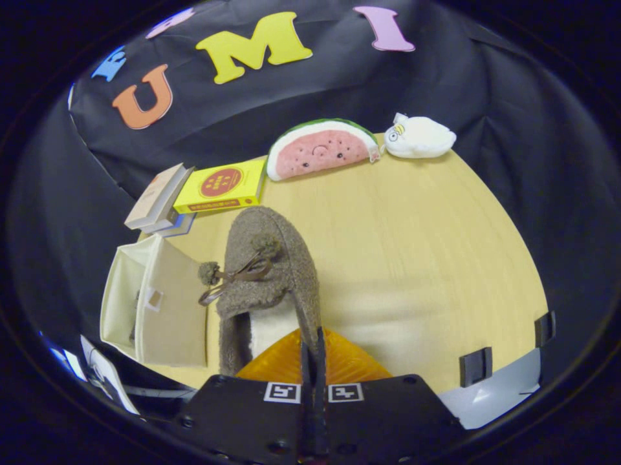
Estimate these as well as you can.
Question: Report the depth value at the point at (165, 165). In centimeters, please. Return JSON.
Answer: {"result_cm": 76.3}

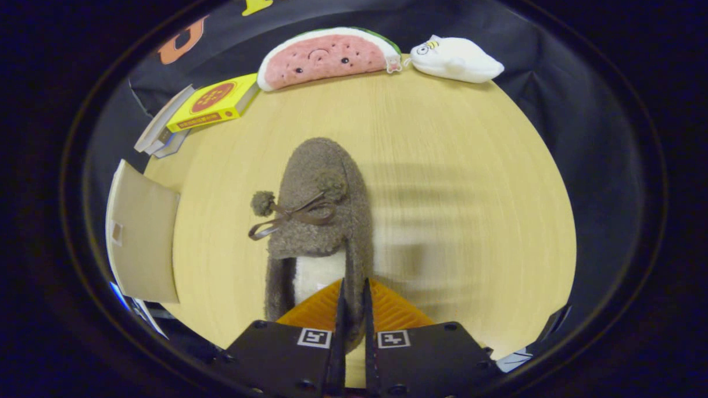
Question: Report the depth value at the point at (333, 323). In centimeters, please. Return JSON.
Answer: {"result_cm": 7.8}

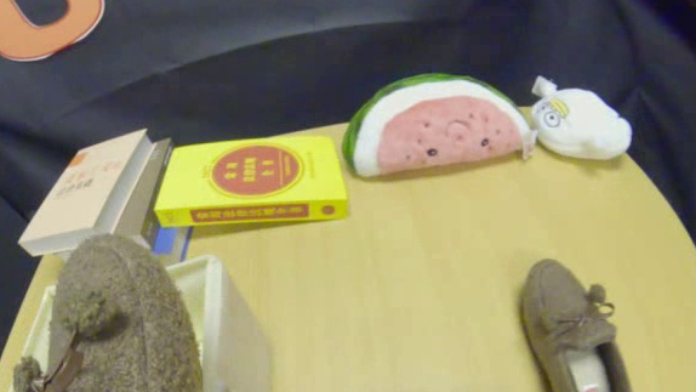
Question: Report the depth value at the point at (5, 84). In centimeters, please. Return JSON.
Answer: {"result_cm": 61.4}

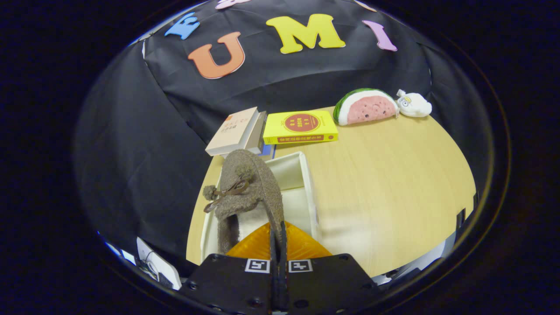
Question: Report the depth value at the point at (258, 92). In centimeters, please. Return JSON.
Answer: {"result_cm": 69.9}

